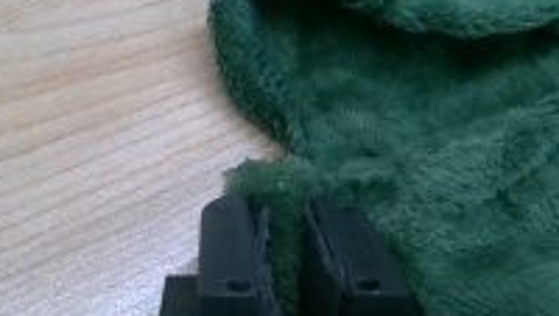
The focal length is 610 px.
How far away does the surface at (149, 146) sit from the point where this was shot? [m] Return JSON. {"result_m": 0.120}
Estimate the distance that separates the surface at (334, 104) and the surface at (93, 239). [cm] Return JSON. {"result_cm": 5.1}
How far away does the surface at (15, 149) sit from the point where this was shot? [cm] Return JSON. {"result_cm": 11.3}
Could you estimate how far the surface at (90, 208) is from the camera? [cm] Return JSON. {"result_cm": 11.2}
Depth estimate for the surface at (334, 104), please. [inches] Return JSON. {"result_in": 4.4}
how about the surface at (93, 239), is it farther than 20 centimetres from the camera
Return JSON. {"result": false}
